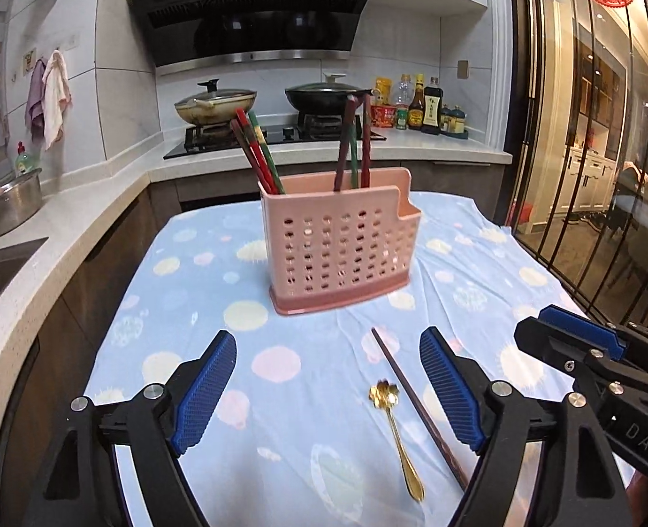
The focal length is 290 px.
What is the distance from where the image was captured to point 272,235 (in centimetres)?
28.0

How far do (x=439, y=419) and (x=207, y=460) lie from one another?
20.4 centimetres

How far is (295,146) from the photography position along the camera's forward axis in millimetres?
824

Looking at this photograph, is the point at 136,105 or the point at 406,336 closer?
the point at 406,336

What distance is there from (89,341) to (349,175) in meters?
0.526

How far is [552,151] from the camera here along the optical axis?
0.852m

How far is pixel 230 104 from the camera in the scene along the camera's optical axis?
0.839 m

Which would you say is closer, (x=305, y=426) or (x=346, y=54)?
(x=305, y=426)

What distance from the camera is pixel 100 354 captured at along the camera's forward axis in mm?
256

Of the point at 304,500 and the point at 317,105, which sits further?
the point at 317,105

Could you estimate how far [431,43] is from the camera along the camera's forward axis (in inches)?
44.13

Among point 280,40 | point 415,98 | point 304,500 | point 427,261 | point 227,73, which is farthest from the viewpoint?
point 415,98

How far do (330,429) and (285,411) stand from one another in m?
0.042

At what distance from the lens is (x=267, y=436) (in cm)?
21.0

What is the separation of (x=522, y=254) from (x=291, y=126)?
3.405 ft

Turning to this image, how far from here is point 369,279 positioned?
34.6cm

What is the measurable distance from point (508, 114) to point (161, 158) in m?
1.318

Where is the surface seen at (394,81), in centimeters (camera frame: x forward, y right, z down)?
(122.4, 35.6, -91.3)

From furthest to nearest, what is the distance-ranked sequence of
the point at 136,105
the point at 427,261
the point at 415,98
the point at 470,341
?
1. the point at 415,98
2. the point at 136,105
3. the point at 427,261
4. the point at 470,341

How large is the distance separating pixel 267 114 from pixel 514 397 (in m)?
1.390

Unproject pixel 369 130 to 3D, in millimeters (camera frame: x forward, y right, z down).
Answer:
(313, 53, -156)

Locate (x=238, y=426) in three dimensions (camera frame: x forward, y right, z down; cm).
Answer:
(21.6, -7.4, 14.2)

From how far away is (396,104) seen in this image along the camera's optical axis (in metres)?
1.216
